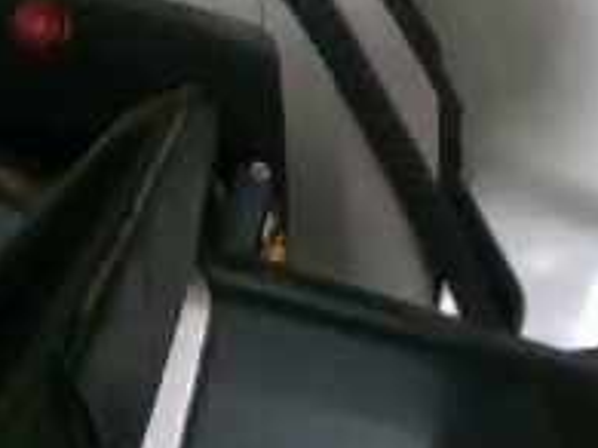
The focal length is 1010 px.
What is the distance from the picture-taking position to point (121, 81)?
585mm

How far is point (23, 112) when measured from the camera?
600 millimetres

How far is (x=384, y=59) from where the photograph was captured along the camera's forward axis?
0.57 m

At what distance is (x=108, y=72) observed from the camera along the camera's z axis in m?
0.58

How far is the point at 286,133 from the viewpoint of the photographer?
0.57 metres

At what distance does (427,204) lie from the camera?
1.856 feet

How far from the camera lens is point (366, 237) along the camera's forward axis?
0.57 metres

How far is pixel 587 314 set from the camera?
2.567 ft

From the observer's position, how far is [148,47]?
0.58 metres
